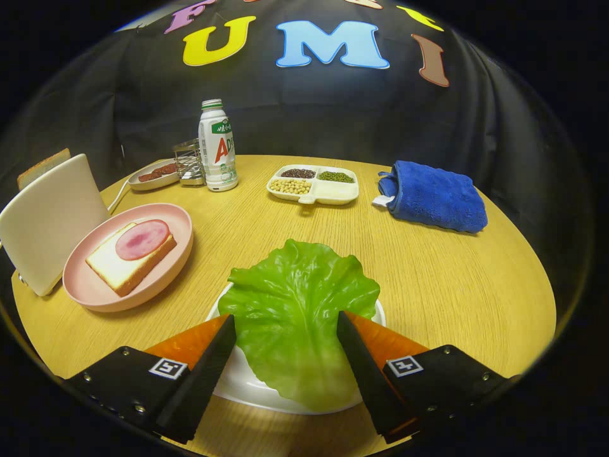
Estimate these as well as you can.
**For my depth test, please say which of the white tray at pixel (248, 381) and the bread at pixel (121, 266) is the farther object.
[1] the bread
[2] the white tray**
[1]

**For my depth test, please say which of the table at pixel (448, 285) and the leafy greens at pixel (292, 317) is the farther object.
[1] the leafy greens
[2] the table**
[2]

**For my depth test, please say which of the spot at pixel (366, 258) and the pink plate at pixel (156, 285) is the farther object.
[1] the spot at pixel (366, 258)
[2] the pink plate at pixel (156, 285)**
[1]

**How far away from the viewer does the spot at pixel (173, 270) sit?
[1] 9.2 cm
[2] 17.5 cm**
[2]

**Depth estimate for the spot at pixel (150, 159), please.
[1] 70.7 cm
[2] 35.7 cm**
[1]

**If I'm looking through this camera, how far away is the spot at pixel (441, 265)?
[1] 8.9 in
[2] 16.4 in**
[1]

